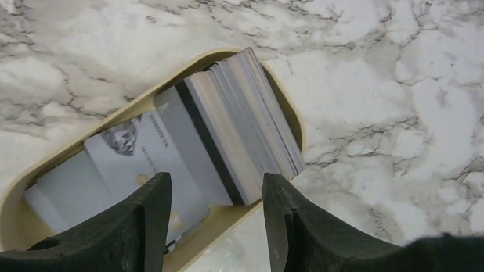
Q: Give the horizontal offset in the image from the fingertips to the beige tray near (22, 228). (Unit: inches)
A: 4.8 in left
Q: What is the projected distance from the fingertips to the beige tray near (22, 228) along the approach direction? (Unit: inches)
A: 0.3 in
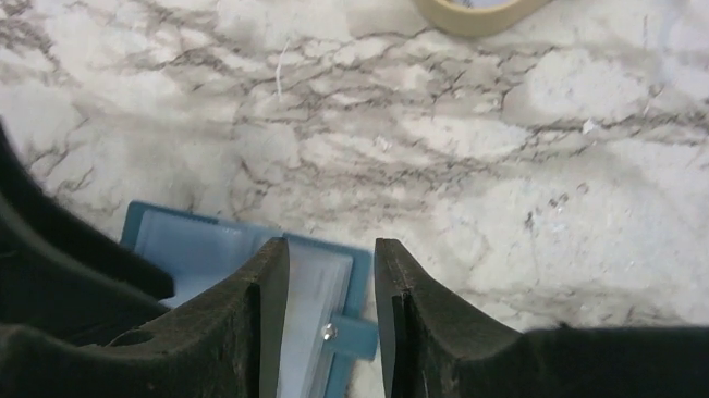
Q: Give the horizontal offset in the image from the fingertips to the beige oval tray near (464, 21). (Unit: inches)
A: 2.8 in right
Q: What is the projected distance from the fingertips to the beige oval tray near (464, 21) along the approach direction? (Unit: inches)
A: 6.6 in
